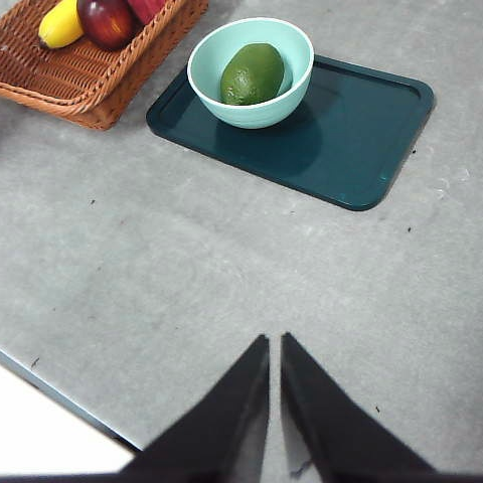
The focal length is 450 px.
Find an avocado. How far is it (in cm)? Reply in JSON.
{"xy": [252, 75], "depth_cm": 43.4}
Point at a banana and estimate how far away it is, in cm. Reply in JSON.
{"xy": [59, 27], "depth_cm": 53.0}
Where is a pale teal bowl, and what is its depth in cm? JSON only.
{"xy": [218, 47], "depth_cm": 46.3}
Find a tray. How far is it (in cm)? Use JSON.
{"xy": [339, 150], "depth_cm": 44.1}
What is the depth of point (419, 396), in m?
0.326
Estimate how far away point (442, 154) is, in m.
0.428
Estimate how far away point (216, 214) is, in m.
0.425
